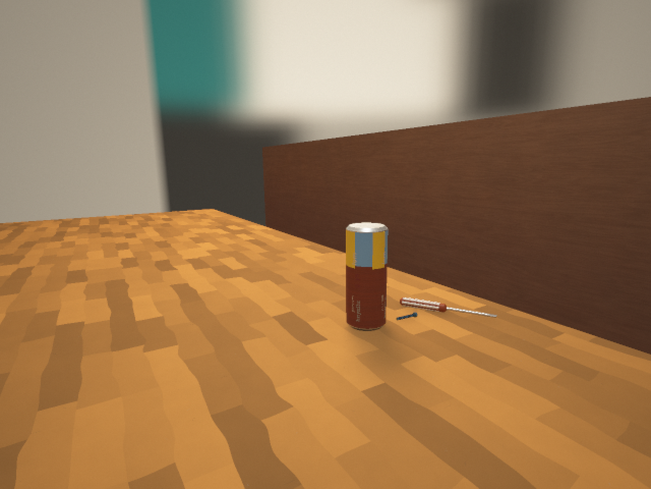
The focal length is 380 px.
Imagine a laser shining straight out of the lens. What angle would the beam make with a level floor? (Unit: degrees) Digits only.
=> 12
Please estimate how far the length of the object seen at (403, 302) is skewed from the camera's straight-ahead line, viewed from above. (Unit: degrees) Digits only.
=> 61
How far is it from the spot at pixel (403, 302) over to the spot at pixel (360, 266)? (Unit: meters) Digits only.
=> 0.14
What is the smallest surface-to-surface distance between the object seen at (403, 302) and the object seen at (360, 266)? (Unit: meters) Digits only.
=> 0.06
